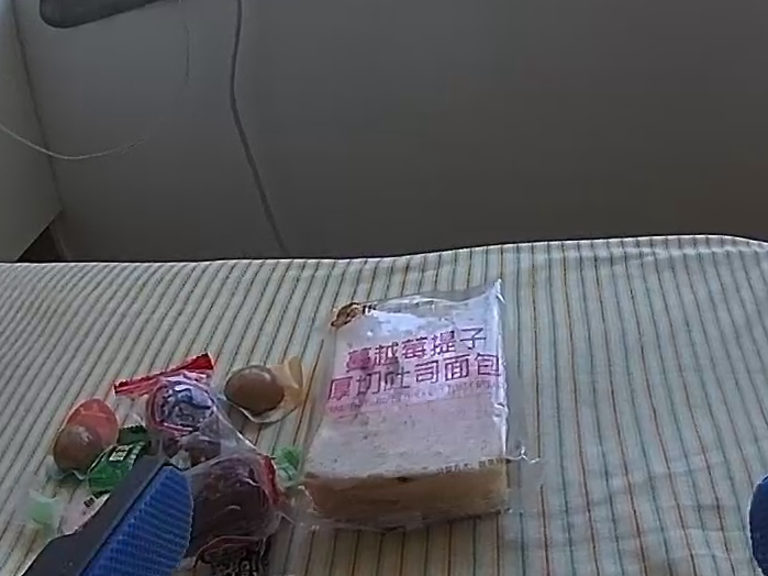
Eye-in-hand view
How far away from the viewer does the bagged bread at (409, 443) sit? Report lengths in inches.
10
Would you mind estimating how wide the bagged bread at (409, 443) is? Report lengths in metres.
0.08
